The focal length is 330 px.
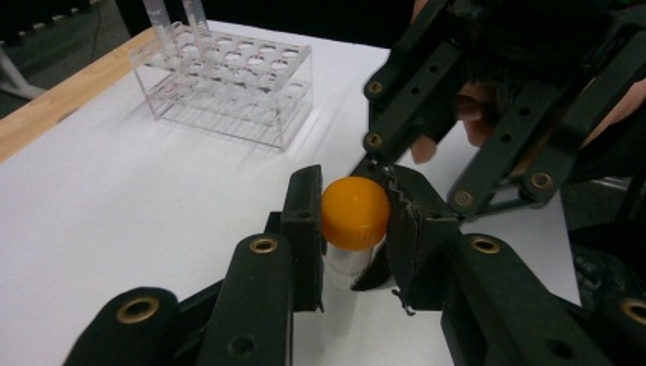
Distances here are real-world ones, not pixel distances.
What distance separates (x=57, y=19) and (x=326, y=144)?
236.4cm

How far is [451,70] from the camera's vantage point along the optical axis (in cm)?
12.9

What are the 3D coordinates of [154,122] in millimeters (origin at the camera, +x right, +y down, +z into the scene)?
(-180, -65, 353)

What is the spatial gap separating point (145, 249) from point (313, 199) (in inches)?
8.57

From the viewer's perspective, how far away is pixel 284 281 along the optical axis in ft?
0.200

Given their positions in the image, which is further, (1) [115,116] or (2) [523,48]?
(1) [115,116]

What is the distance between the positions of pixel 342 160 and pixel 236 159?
0.332ft

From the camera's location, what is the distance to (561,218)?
27.8 cm

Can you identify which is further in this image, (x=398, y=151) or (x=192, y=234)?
(x=192, y=234)

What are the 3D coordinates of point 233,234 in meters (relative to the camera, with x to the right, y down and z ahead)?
(-0.070, 0.041, 0.262)

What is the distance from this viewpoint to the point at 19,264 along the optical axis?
24.2cm

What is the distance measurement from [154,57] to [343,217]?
30.9cm

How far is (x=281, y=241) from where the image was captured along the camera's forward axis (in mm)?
72

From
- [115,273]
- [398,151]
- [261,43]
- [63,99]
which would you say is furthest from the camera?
[63,99]

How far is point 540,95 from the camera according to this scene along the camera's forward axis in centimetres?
10.8

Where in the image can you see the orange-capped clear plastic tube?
(354, 215)

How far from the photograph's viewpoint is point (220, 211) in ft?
0.907

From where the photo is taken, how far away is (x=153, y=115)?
36.2 cm
